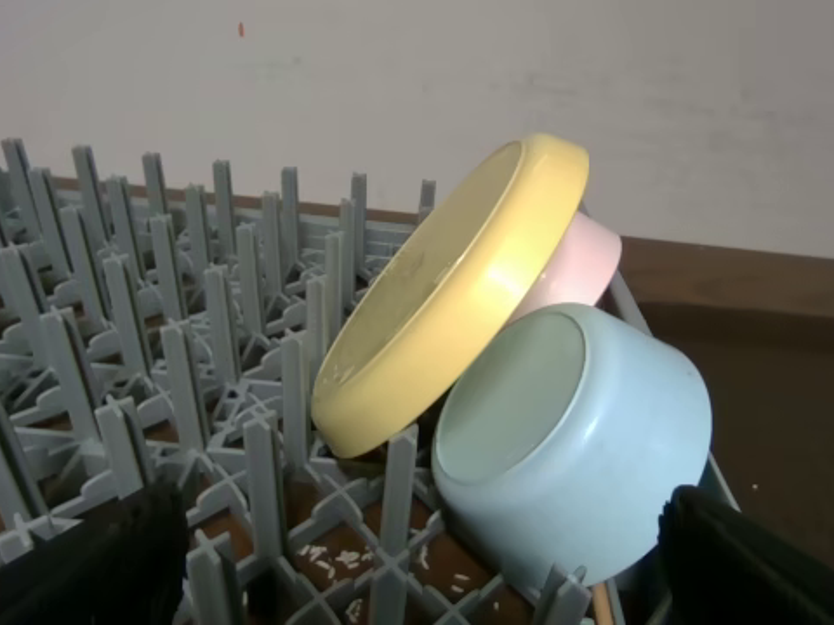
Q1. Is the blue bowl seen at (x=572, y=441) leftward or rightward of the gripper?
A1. The answer is right.

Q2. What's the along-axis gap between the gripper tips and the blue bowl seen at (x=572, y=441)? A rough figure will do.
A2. 8 centimetres forward.

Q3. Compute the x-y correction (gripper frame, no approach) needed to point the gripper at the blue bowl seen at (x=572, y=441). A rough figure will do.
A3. Move 5 centimetres right and 5 centimetres down.

